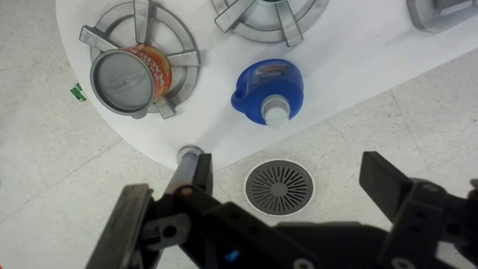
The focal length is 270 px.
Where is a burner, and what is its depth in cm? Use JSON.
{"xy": [264, 21], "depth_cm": 30.6}
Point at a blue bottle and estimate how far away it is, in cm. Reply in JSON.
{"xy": [267, 95], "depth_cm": 24.6}
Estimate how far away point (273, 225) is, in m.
1.009
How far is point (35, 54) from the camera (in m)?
0.805
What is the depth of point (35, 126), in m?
0.905
